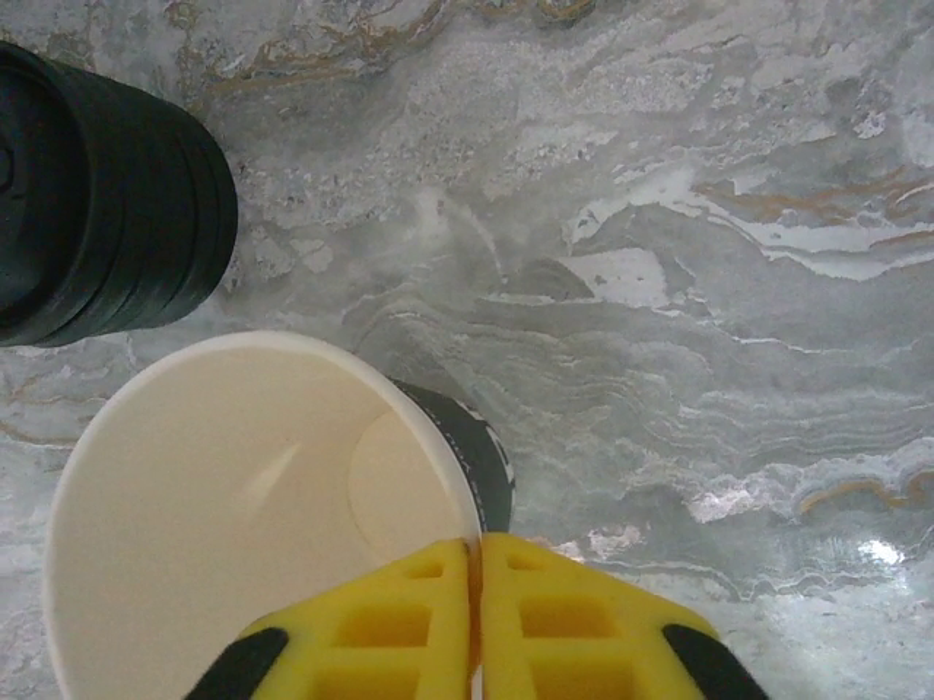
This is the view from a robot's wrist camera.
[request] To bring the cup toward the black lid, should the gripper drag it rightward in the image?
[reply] no
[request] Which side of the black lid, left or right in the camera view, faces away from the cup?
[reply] left
